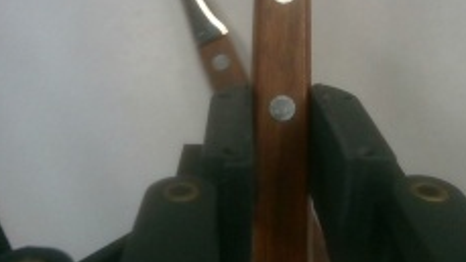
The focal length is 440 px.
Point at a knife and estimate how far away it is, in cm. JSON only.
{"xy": [279, 37], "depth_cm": 8.6}
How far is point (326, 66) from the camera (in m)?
0.165
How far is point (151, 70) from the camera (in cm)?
17.4
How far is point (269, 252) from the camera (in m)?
0.083
